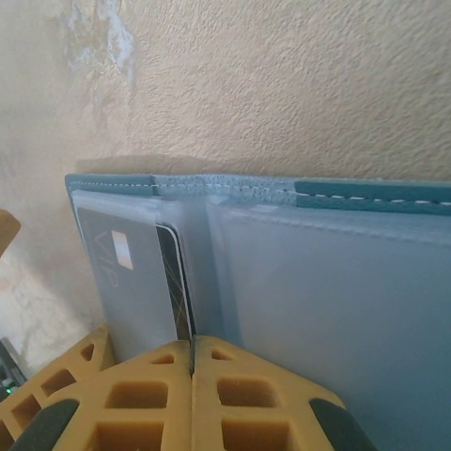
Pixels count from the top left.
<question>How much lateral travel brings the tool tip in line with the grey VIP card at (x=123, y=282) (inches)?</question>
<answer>left: 0.9 inches</answer>
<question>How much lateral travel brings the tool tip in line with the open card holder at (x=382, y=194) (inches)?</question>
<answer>right: 1.2 inches</answer>
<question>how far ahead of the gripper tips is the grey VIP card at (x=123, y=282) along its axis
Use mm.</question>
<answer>25 millimeters</answer>
